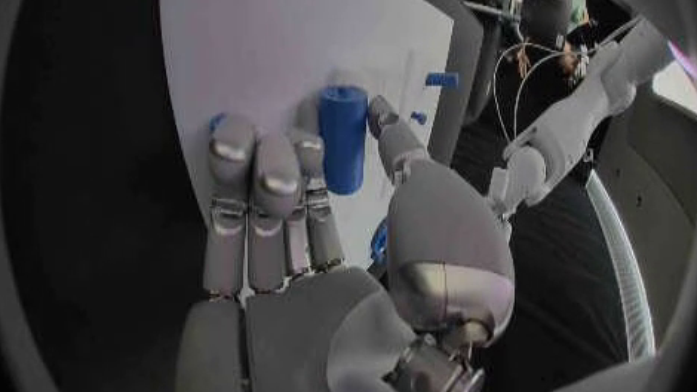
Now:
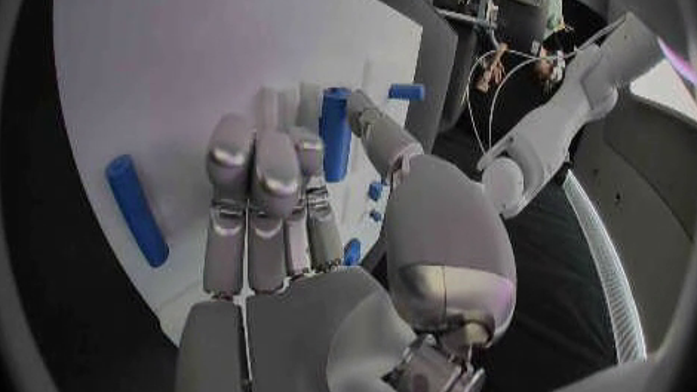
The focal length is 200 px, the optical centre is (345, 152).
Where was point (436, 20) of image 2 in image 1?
[463, 11]
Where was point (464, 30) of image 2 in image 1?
[490, 22]
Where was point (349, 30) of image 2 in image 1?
[396, 23]
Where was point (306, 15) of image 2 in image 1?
[365, 9]
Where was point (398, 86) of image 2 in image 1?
[434, 75]
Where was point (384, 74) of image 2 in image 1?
[421, 64]
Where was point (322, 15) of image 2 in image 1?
[377, 10]
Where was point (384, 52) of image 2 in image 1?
[422, 43]
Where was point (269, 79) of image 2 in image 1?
[337, 61]
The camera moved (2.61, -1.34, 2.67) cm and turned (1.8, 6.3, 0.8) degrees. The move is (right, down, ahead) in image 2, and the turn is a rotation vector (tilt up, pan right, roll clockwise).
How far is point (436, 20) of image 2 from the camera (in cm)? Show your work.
Same point in image 1: (463, 11)
Lens distortion: too large to triangulate
Depth ≈ 34.1 cm
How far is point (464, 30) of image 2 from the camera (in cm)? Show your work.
Same point in image 1: (490, 22)
Lens distortion: too large to triangulate
Depth ≈ 108.6 cm
